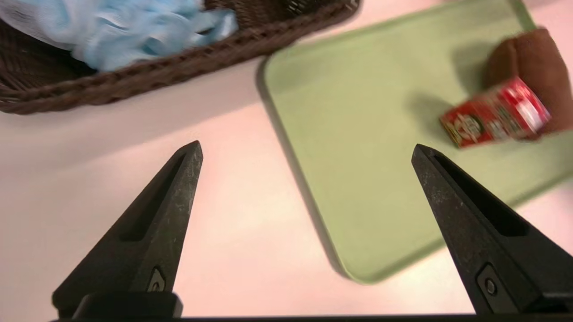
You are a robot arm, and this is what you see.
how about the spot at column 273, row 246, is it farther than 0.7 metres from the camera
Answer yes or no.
no
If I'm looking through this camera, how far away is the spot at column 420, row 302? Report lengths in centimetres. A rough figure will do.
about 31 centimetres
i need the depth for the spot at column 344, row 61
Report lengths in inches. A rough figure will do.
about 13 inches
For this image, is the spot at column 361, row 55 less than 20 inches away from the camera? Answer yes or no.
yes
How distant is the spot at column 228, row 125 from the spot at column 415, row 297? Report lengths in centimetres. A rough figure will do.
about 27 centimetres
